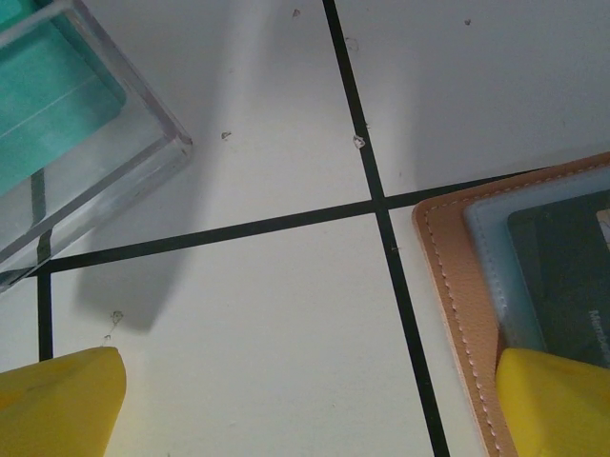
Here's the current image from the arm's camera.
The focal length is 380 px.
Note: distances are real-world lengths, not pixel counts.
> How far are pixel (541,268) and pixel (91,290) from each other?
about 12.2 centimetres
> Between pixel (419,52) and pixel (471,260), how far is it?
about 7.0 centimetres
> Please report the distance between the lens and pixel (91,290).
about 10.7 centimetres
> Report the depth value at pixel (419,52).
about 12.3 centimetres
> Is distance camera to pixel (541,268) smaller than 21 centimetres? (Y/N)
Y
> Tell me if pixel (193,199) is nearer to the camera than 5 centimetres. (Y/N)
N
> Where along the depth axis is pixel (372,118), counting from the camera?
about 11.8 centimetres
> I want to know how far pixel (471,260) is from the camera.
about 10.1 centimetres
